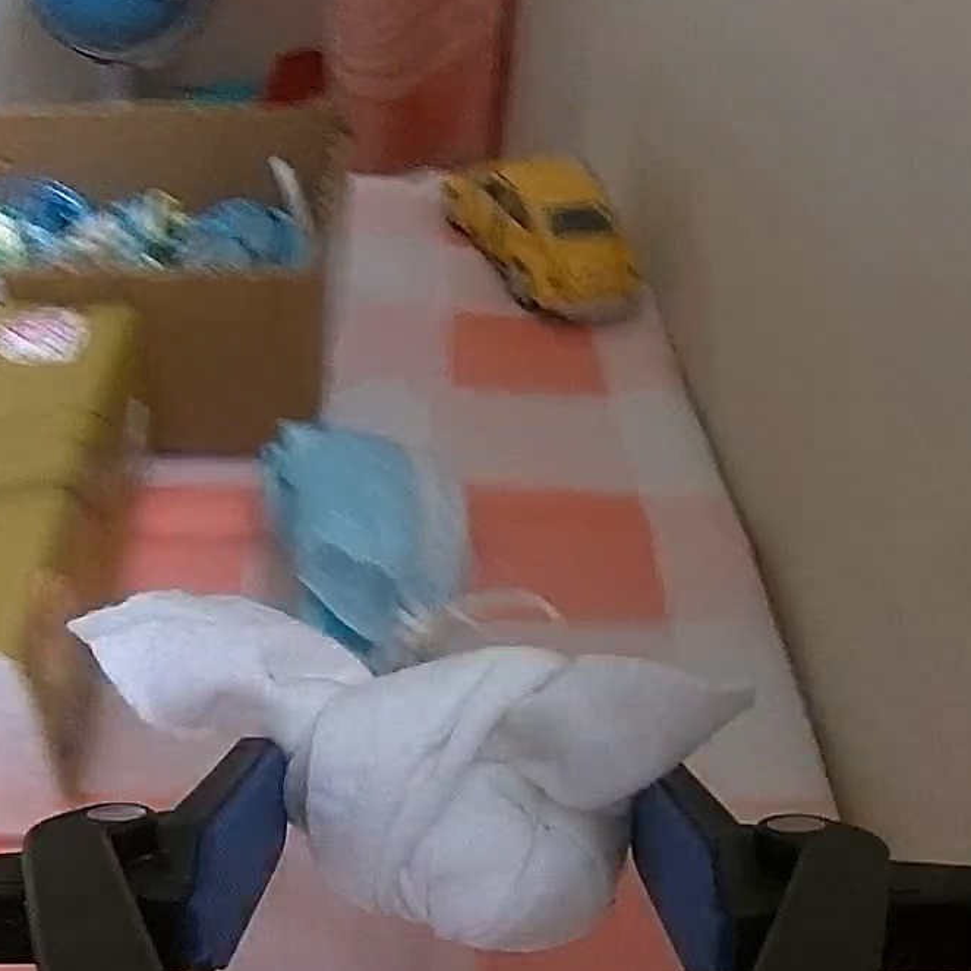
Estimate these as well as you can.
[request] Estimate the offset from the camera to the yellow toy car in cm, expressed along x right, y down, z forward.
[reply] (3.1, -11.1, 40.4)
